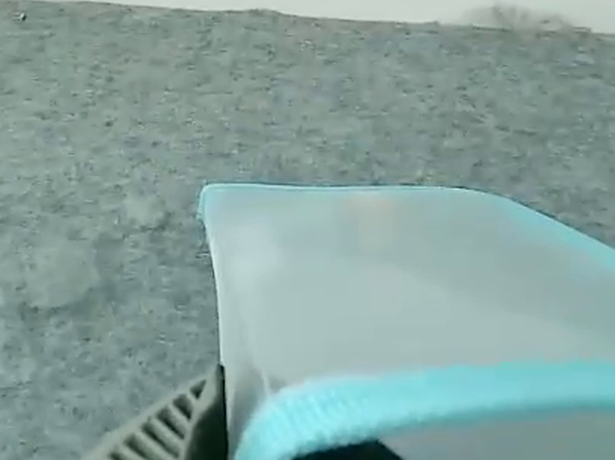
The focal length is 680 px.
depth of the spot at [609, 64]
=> 400 mm
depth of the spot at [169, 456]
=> 100 mm
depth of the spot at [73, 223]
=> 307 mm
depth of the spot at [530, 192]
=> 321 mm
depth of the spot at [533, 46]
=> 414 mm
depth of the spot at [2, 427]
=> 232 mm
